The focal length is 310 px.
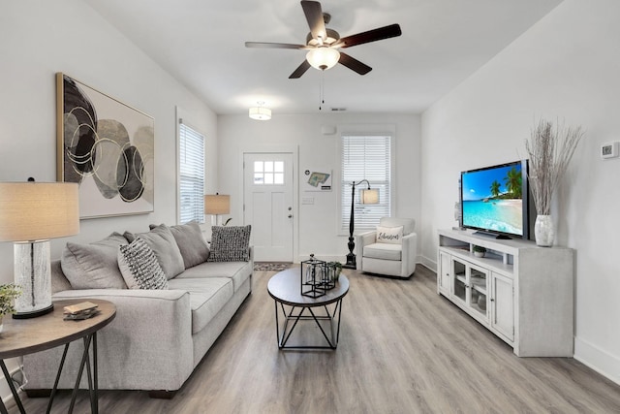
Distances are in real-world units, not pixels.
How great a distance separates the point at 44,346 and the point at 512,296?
2.88 metres

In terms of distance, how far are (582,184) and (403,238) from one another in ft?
7.80

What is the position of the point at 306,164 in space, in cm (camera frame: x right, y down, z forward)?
(-6, -77, 555)

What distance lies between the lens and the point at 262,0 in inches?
92.2

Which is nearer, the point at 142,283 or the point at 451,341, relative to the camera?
the point at 142,283

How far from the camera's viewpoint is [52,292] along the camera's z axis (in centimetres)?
188

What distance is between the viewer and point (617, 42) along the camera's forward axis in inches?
78.0

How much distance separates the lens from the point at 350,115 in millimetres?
5504

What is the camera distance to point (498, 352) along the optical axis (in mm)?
2375

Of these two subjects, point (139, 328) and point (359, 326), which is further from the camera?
point (359, 326)

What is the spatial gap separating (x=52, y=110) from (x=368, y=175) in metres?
4.48

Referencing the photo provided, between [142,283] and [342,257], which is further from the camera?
[342,257]

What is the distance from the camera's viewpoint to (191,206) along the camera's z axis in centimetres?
449

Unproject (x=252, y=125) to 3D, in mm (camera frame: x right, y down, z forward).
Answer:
(-1048, -1479, 5586)

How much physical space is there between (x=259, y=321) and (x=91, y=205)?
1.75 m

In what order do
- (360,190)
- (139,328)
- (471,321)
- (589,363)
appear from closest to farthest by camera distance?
(139,328) → (589,363) → (471,321) → (360,190)

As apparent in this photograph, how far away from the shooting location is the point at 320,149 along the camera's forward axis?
5547 millimetres

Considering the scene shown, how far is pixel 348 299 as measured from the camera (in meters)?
3.62

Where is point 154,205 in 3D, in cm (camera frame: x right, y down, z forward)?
(-172, -2, 340)

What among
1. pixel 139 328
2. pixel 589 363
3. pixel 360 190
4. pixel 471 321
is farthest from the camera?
pixel 360 190

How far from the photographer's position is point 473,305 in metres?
2.97

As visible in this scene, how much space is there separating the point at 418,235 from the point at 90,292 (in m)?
5.02

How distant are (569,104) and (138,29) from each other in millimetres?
3629
